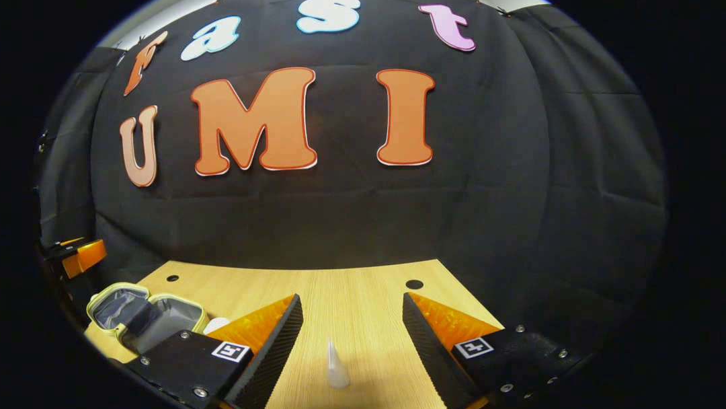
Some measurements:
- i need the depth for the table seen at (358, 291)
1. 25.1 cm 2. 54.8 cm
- 2
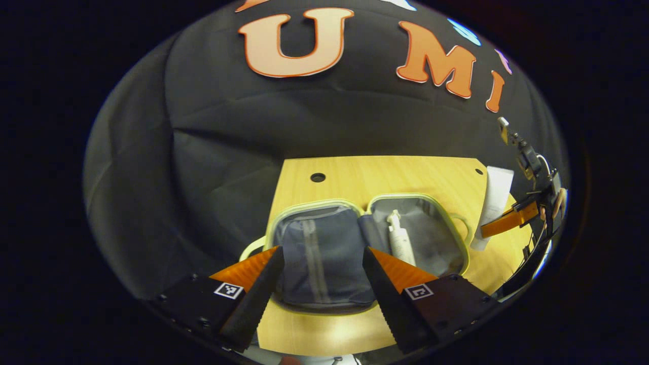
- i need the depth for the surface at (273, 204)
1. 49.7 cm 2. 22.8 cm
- 1
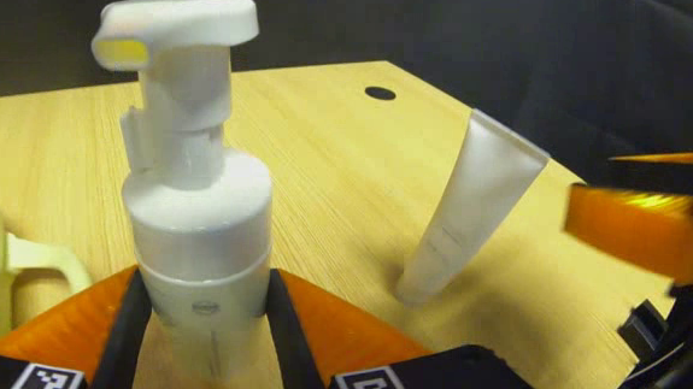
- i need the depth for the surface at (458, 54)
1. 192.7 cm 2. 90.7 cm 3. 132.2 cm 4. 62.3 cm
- 2
